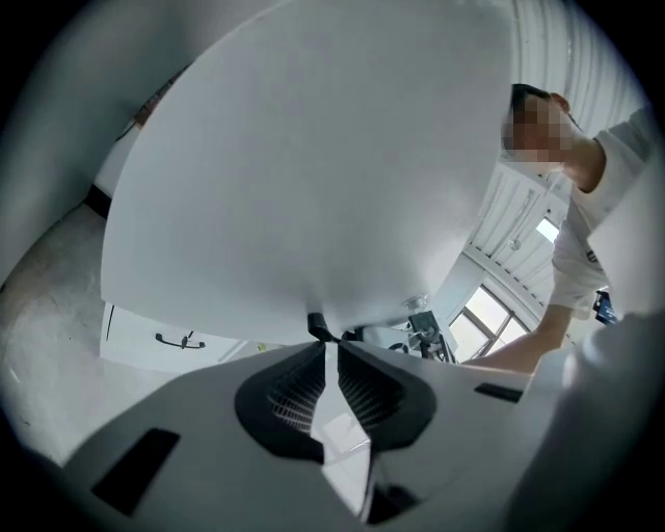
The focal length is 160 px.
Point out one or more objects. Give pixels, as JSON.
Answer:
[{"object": "handle", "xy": [182, 344]}, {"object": "panel", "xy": [313, 178]}]

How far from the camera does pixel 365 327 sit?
147mm

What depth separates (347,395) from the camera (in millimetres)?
83

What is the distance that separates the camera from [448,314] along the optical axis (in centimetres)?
231.7

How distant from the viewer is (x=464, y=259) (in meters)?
2.594

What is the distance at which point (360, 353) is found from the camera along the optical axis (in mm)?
85

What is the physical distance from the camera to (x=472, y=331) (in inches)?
88.41

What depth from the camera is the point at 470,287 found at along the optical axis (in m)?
2.372

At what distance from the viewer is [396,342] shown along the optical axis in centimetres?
14.5
